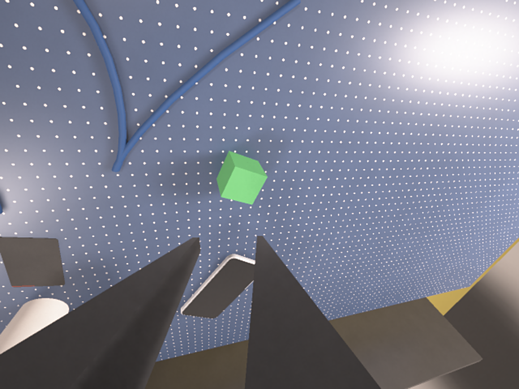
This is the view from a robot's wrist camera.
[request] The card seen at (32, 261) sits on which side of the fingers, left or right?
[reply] Left
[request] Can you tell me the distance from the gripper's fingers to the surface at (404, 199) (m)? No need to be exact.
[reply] 0.40 m
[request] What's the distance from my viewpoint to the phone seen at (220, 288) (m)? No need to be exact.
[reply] 0.40 m
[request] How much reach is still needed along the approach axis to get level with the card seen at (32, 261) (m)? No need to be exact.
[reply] 0.13 m
